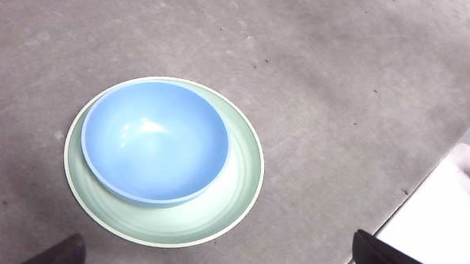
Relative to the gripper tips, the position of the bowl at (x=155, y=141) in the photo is higher.
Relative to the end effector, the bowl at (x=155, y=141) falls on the left.
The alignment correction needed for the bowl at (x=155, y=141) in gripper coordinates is 0.073 meters left and 0.055 meters down.
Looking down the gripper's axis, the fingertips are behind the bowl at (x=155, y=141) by 0.275 meters.
